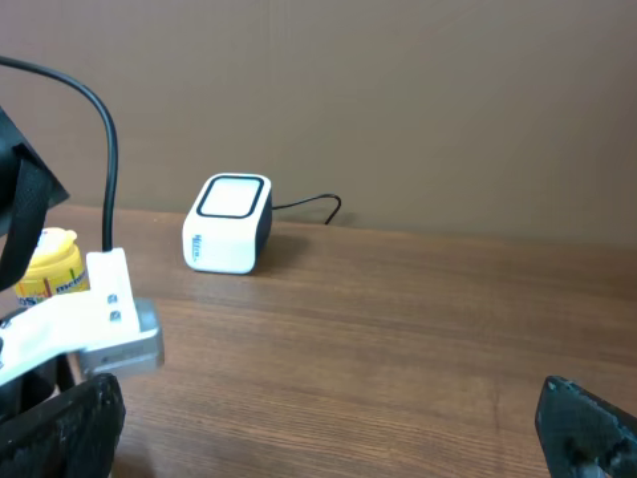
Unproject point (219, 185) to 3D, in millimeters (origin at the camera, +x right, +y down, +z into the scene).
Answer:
(-128, -70, 564)

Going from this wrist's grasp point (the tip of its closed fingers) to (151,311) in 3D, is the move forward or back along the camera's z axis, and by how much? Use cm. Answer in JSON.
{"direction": "forward", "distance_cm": 14.2}

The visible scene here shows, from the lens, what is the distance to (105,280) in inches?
9.72

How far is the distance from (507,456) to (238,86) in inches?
21.33

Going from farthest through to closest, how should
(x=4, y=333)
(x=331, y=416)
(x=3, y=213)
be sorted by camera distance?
(x=331, y=416)
(x=4, y=333)
(x=3, y=213)

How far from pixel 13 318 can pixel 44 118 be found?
23.06 inches

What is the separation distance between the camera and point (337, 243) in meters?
0.596

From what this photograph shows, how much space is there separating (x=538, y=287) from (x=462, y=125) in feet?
0.752

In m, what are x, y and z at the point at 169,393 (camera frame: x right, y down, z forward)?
(-0.120, 0.125, 0.350)

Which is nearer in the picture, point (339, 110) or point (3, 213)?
point (3, 213)

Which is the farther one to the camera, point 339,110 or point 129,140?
point 129,140

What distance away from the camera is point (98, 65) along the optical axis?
25.24 inches

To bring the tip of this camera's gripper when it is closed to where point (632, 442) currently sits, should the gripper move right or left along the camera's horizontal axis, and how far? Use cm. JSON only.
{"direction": "right", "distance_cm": 4.6}

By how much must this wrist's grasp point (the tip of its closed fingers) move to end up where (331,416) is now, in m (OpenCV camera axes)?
(0.007, 0.100, 0.232)

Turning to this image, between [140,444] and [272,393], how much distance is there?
10.1cm

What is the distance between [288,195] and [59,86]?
1.285ft

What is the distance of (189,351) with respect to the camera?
0.396m

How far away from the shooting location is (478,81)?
539 mm

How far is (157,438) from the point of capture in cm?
31.1

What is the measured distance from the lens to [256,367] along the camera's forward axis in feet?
1.236

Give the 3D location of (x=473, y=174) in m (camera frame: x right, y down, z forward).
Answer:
(0.215, -0.090, 0.591)

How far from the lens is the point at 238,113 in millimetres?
626

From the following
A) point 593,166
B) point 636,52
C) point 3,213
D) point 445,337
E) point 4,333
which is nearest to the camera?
point 3,213

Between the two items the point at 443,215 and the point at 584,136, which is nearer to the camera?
the point at 584,136

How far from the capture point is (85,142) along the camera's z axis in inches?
27.58

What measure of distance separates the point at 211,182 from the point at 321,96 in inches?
7.49

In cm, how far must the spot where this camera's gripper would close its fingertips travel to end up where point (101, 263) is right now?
20.9
